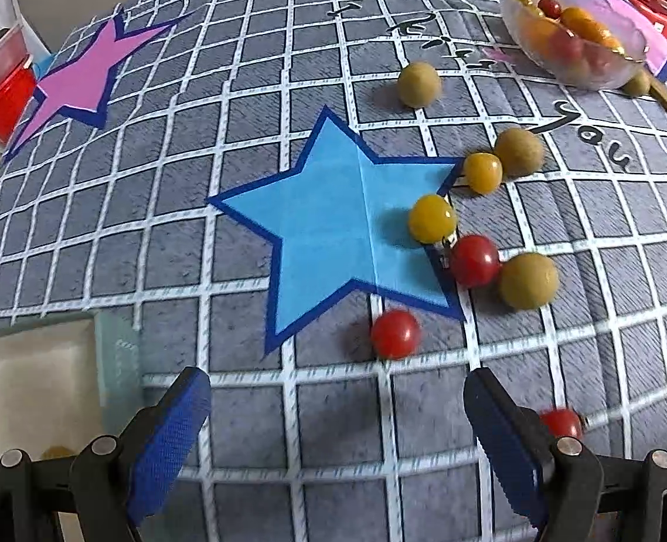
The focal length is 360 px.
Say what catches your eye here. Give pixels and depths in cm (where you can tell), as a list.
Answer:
- yellow tomato (432, 218): 15.0 cm
- red tomato (394, 334): 13.5 cm
- glass bowl (626, 74)
- grey checked tablecloth (274, 47): 23.1 cm
- green-brown fruit (527, 280): 13.1 cm
- white square dish (10, 382)

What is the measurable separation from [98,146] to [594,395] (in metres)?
0.339

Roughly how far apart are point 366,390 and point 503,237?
0.097 meters

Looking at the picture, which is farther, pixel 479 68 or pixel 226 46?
pixel 226 46

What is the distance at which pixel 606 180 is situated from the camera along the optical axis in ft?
0.546

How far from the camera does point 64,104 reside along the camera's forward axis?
0.248 metres

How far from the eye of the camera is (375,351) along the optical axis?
148 millimetres

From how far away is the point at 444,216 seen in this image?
0.488ft

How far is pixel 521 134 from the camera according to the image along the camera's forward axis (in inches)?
6.12

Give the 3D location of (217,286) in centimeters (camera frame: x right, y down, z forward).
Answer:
(-5.5, 0.7, 16.5)

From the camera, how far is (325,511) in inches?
4.90

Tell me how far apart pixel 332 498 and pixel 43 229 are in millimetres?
247

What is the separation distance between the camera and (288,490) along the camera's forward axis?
129mm

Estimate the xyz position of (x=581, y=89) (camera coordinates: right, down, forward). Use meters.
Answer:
(0.183, -0.135, 0.196)

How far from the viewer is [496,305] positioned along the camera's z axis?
149 millimetres

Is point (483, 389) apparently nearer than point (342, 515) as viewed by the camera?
Yes

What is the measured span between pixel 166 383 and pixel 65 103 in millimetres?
295

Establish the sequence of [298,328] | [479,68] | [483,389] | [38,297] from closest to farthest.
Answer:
[483,389] < [298,328] < [38,297] < [479,68]
